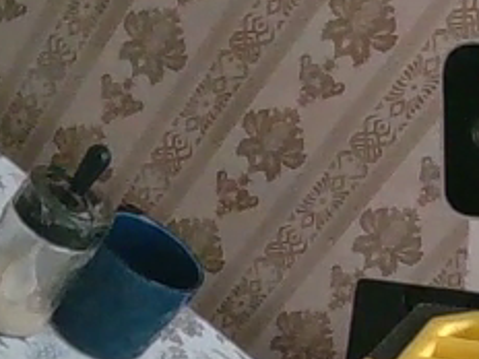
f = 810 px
the dark blue cup aperture needed: 72 millimeters.
est. length of the dark blue cup: 114 millimeters.
